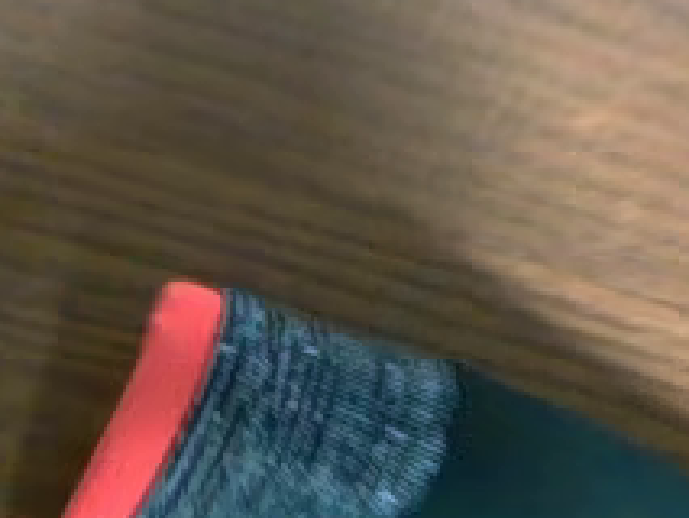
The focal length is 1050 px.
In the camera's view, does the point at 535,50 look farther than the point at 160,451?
Yes

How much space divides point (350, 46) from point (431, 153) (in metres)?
0.026

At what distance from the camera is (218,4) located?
19.8 cm

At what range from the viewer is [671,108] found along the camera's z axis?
0.223 m

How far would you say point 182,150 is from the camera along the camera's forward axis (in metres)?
0.191

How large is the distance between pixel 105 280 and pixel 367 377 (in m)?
0.049

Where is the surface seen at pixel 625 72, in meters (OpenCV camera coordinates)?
(0.057, -0.038, 0.221)

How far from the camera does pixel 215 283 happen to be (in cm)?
18.9

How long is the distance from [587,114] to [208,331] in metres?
0.092

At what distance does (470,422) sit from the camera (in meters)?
0.194

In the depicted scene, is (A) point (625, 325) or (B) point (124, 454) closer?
(B) point (124, 454)

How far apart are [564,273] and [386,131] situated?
4.5 centimetres

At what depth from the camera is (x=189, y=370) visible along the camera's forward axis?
0.572 ft

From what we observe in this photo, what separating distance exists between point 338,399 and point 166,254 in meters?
0.040

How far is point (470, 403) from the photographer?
194 mm

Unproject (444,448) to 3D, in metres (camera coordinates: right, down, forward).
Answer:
(0.018, 0.035, 0.192)

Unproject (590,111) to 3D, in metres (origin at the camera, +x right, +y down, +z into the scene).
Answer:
(0.049, -0.029, 0.217)

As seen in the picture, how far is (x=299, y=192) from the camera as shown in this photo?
197 millimetres

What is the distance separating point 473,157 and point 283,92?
0.039 meters

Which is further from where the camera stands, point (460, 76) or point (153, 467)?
point (460, 76)

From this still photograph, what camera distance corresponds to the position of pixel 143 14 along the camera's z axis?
19.4cm
